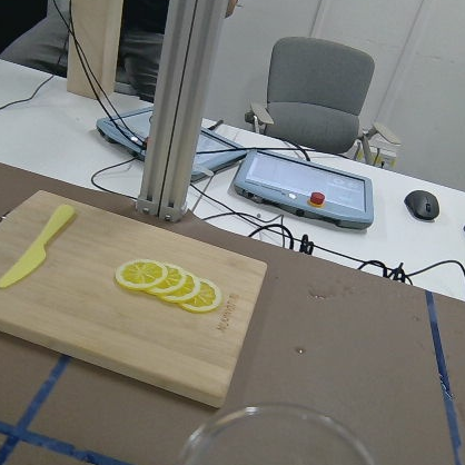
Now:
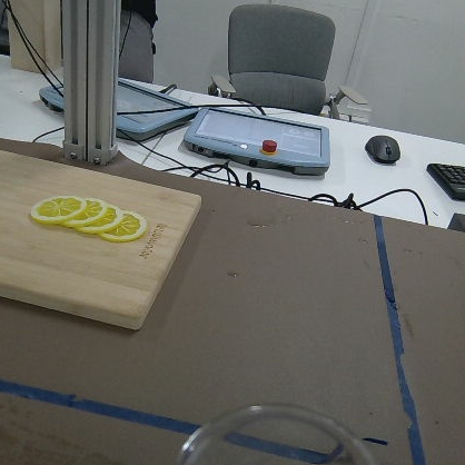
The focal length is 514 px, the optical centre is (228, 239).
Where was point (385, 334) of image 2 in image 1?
[443, 425]
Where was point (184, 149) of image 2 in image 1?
[233, 193]
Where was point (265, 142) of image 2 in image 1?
[313, 194]
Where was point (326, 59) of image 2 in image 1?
[363, 95]
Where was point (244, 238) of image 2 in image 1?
[307, 311]
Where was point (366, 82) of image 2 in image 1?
[398, 118]
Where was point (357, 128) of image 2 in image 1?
[397, 179]
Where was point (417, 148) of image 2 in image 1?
[454, 204]
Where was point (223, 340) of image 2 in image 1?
[296, 424]
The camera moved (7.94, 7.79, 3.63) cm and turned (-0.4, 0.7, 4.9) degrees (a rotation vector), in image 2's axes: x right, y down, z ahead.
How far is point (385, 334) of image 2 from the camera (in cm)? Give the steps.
Same point in image 1: (443, 425)
Lens distortion: small
With the camera's turn undone = (443, 425) rotated by (0.4, -0.7, -4.9) degrees = (450, 401)
Disparity in y = 401 - 334 = 67 px
Pixels from centre = 401 - 239 = 162 px
Depth = (focal length * move down - pixels from centre * move ahead) / disparity = (514 * 7.79 - 162 * 3.63) / 67 = (4004.06 - 588.06) / 67 = 3416 / 67 = 51.0 cm
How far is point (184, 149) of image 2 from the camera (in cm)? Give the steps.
Same point in image 1: (233, 193)
Lens distortion: small
With the camera's turn undone = (233, 193) rotated by (0.4, -0.7, -4.9) degrees = (223, 189)
Disparity in y = 189 - 149 = 40 px
Pixels from centre = 189 - 239 = -50 px
Depth = (focal length * move down - pixels from centre * move ahead) / disparity = (514 * 7.79 - (-50) * 3.63) / 40 = (4004.06 - (-181.5)) / 40 = 4185.56 / 40 = 104.6 cm
